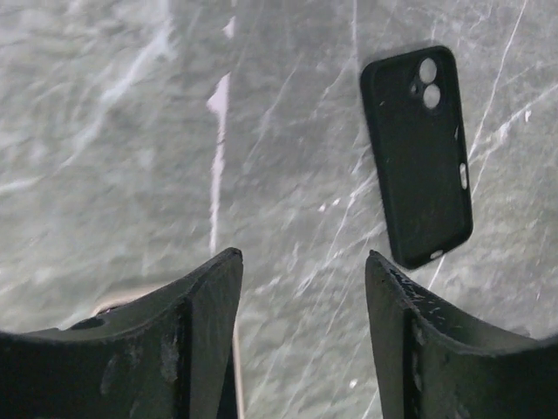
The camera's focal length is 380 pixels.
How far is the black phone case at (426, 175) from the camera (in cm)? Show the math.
Actual size ≈ 15.3 cm
Edge pixels: (403, 54), (441, 254)
Size in pixels = √((441 - 403)² + (254 - 54)²) = 204 px
Depth = focal length × actual size / size in pixels = 380 × 15.3 / 204 = 28.5 cm
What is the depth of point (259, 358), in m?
0.248
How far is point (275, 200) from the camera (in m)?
0.231
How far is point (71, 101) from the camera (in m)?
0.173
